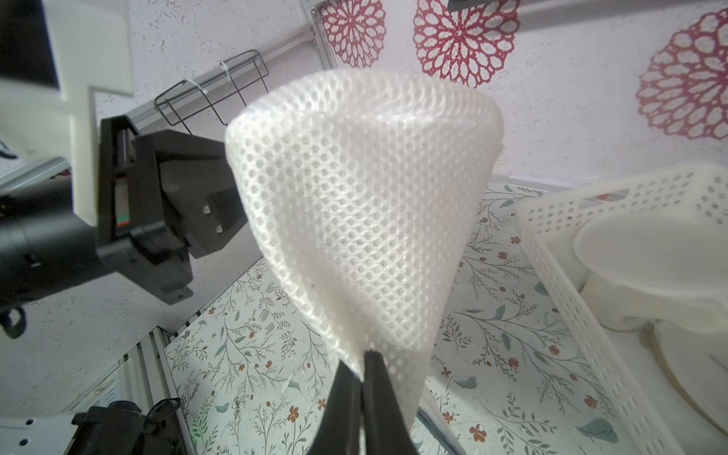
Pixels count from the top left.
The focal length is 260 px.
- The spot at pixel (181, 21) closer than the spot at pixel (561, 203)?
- no
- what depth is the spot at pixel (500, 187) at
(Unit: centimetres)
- approximately 56.7 cm
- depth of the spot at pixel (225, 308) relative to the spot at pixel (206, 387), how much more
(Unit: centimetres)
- approximately 12.6 cm
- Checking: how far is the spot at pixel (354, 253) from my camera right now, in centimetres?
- approximately 8.4 cm
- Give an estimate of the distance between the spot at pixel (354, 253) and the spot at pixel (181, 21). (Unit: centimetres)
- approximately 67.6 cm
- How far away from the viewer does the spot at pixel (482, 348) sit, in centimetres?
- approximately 36.2 cm
